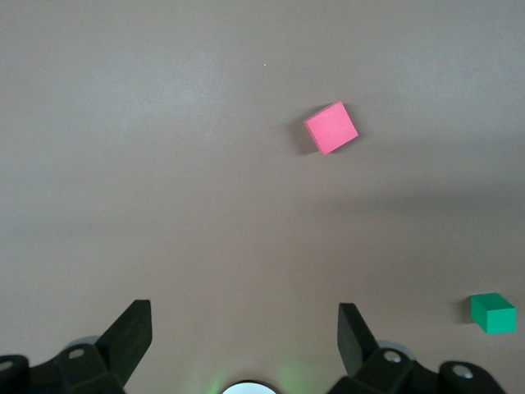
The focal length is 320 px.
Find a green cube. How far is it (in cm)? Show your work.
Pixel: (493, 312)
Edges: (493, 293), (493, 333)
Size in the image = 333 - 293 = 40 px
True size: about 7.3 cm
Depth = focal length * true size / size in the image = 320 * 7.3 / 40 = 58.4 cm
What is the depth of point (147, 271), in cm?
62.8
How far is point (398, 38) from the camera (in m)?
0.50
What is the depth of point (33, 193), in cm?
59.7
